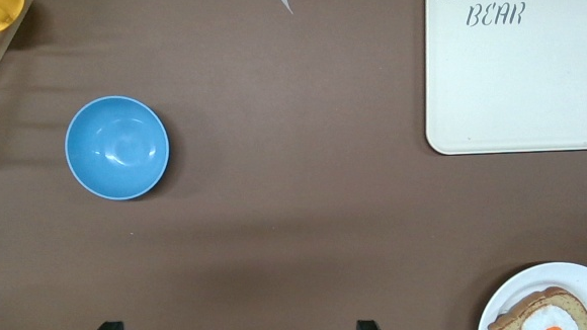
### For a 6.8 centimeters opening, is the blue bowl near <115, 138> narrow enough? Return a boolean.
false

